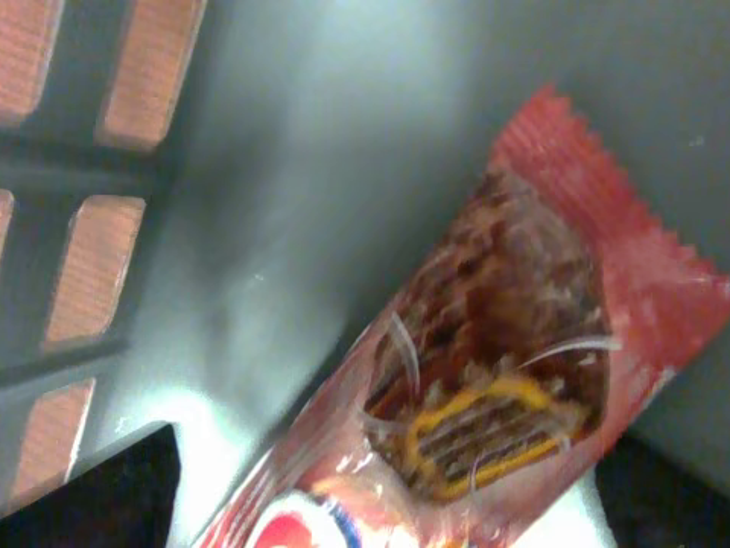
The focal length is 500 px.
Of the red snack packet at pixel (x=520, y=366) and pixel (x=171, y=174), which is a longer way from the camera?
Pixel (x=171, y=174).
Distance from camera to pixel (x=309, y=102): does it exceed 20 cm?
No.
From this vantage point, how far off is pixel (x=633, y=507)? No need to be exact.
Approximately 8 cm.
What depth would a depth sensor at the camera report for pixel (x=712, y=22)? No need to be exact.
Approximately 8 cm.
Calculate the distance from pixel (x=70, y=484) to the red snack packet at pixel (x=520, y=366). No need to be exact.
Approximately 7 cm.
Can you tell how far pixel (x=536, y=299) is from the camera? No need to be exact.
Approximately 8 cm.
